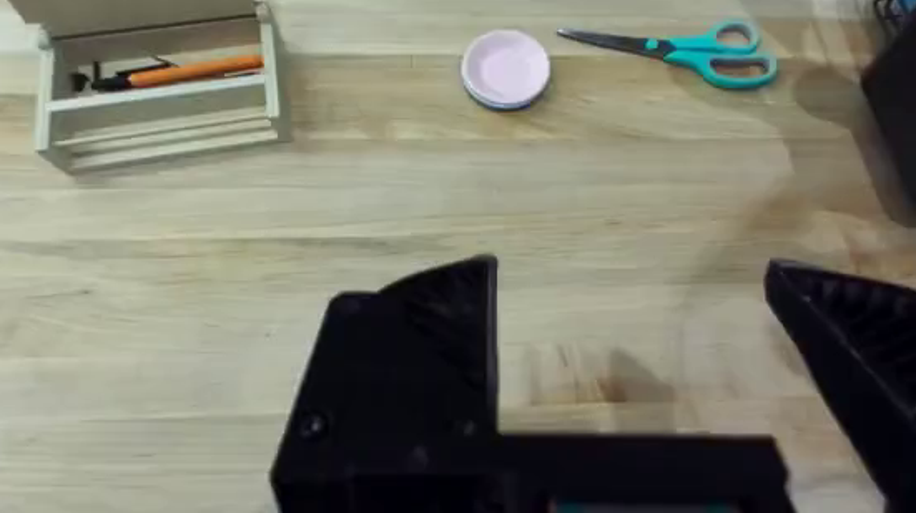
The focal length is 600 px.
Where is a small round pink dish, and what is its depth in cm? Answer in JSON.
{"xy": [507, 68], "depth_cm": 56.6}
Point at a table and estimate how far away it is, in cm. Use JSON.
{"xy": [471, 198], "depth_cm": 52.0}
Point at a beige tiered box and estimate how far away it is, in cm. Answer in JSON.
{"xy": [147, 55], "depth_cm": 54.3}
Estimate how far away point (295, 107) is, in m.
0.55
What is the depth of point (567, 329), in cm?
48.0
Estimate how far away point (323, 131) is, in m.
0.54
